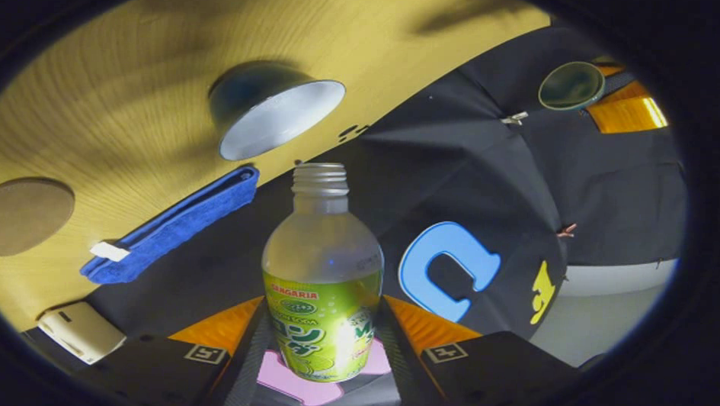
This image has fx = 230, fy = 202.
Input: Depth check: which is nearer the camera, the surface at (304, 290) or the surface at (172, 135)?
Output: surface at (304, 290)
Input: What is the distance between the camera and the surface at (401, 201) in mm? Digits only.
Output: 566
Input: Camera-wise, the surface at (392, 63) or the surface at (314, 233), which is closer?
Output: surface at (314, 233)
